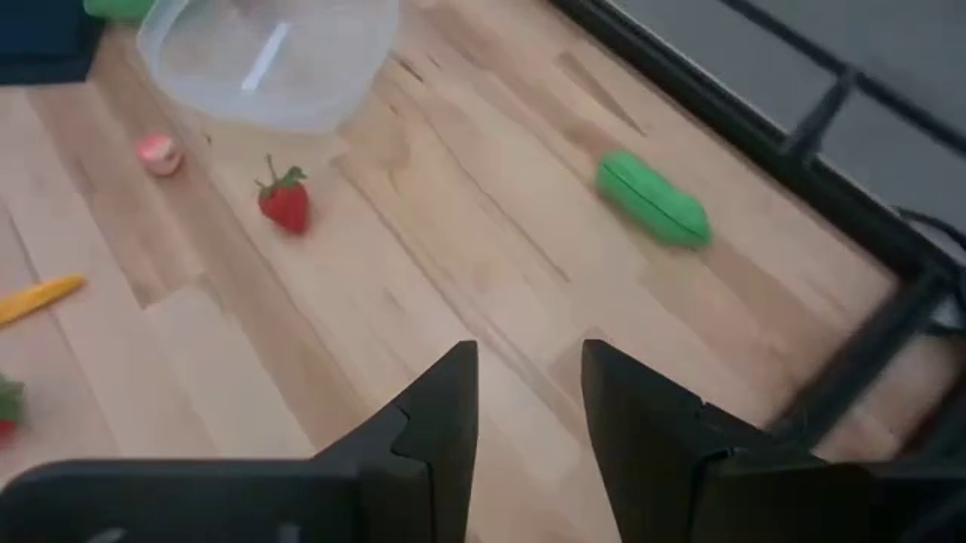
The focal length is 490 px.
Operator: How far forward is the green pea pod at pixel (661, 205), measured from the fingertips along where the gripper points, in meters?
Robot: 0.225 m
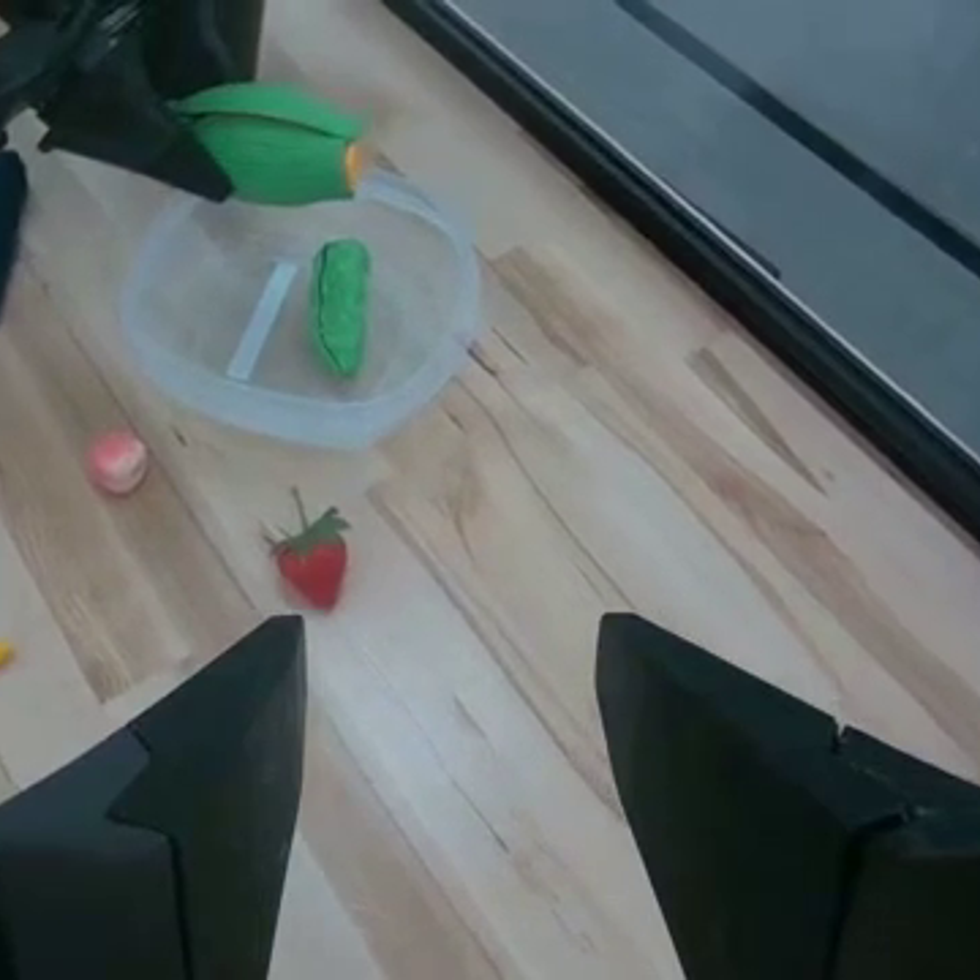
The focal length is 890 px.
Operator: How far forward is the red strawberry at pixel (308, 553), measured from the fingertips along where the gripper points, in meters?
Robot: 0.265 m
